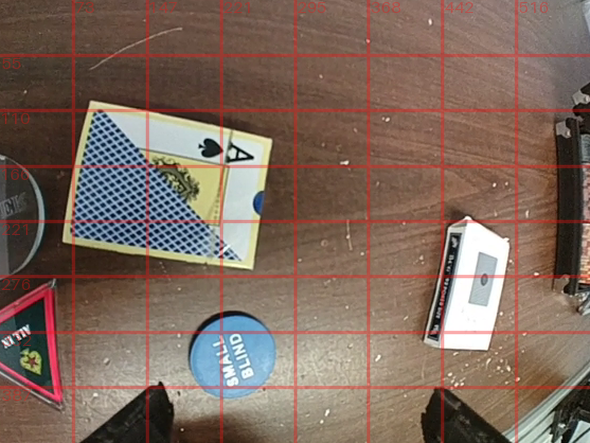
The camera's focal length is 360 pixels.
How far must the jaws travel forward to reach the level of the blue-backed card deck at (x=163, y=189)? Around 3.2 in forward.
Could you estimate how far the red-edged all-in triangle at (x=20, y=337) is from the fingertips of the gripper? The fingertips are 5.6 in from the red-edged all-in triangle at (x=20, y=337).
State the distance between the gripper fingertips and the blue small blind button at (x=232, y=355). The blue small blind button at (x=232, y=355) is 3.9 in away.
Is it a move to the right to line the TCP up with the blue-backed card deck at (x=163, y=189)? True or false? false
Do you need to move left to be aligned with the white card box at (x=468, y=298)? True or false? false
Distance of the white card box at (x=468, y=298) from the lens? I'd estimate 9.3 in.
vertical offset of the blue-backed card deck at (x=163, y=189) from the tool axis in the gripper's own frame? Around 1.5 in up, I think.
